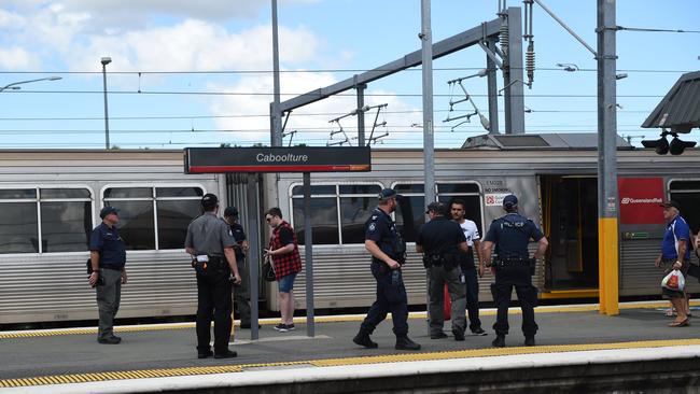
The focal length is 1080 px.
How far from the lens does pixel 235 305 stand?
57.5 feet

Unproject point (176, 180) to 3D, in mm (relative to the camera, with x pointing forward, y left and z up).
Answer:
(16828, 2698, 259)

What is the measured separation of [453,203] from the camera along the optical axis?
512 inches

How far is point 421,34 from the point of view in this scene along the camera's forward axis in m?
14.2

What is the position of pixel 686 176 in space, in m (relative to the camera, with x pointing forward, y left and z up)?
(19.39, -6.02, 0.38)

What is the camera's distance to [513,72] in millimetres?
23484

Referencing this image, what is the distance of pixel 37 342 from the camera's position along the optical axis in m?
12.9

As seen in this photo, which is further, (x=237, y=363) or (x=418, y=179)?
(x=418, y=179)

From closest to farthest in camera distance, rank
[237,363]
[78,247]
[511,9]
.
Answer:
1. [237,363]
2. [78,247]
3. [511,9]

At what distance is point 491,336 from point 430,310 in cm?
95

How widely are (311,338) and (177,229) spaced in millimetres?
4728

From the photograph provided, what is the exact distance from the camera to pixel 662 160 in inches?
757

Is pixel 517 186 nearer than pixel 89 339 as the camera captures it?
No

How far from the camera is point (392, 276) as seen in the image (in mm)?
11367

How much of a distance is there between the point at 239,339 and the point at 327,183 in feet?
16.2

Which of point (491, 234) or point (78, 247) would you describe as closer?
point (491, 234)

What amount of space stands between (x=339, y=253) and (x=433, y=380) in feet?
28.4

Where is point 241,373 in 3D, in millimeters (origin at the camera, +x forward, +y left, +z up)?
(8531, 851, -1385)

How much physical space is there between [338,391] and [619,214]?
11318 mm

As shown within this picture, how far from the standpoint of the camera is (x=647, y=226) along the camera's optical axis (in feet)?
62.0

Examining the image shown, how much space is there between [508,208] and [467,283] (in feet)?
4.80

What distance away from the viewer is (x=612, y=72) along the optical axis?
49.7 feet

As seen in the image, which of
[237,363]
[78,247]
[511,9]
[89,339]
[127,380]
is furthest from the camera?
[511,9]
